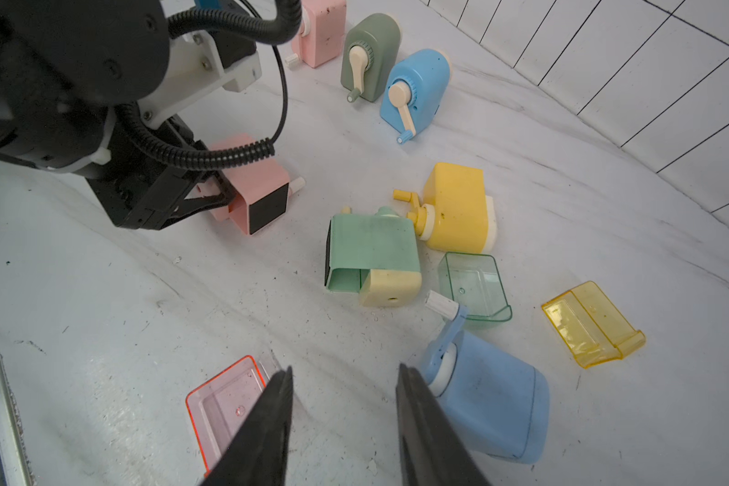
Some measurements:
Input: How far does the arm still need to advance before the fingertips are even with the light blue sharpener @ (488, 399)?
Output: Estimated 0.060 m.
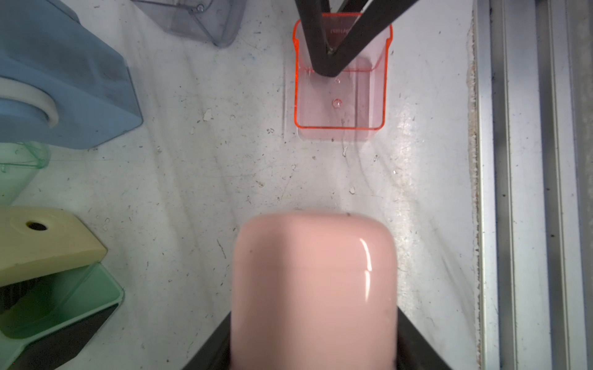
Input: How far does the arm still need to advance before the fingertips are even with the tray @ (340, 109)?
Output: Estimated 0.085 m.
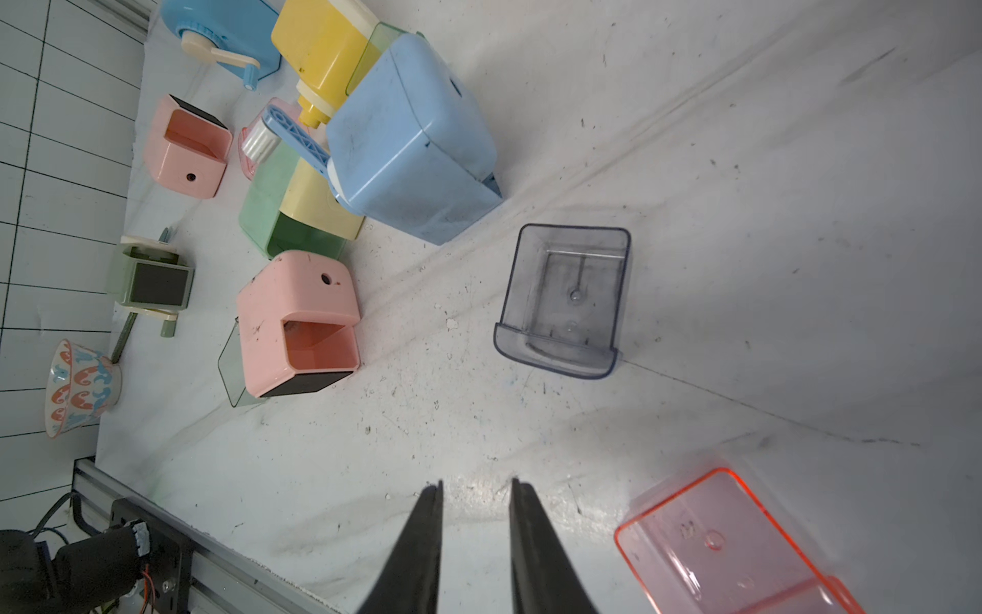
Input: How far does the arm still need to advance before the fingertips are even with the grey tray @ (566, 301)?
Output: Estimated 0.100 m.
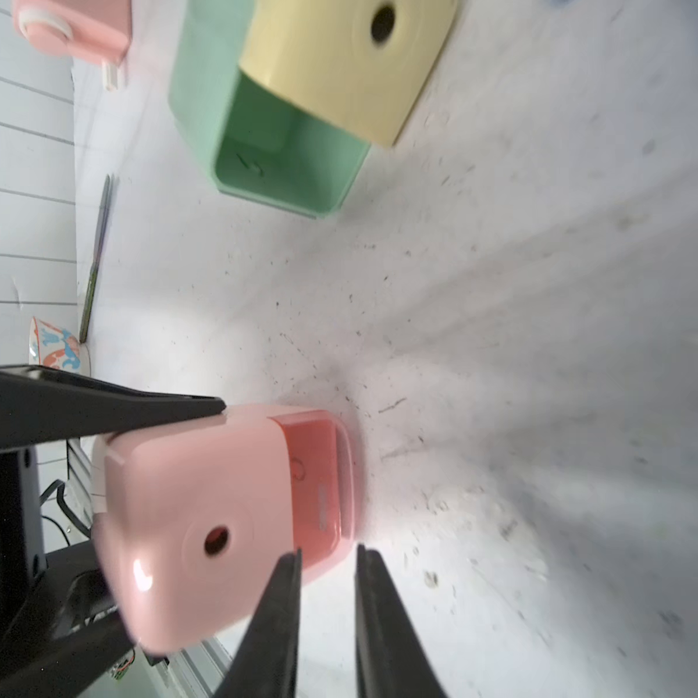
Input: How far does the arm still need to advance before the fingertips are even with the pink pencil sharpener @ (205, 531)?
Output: Estimated 0.017 m.
